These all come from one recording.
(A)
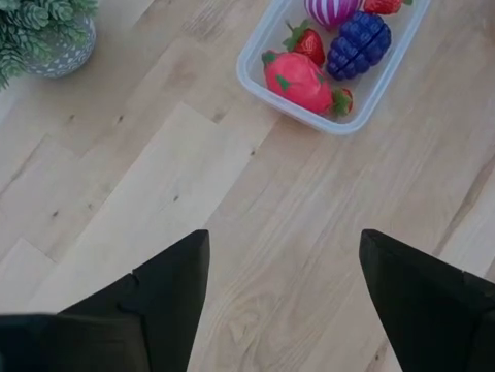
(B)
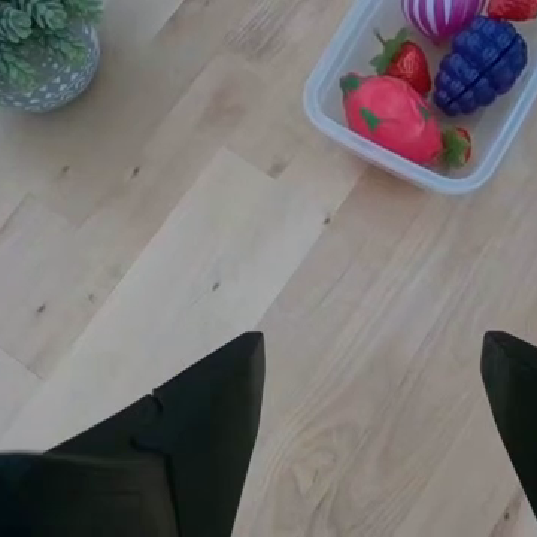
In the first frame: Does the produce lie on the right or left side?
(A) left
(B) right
(B) right
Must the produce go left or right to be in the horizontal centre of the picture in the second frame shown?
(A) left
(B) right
(A) left
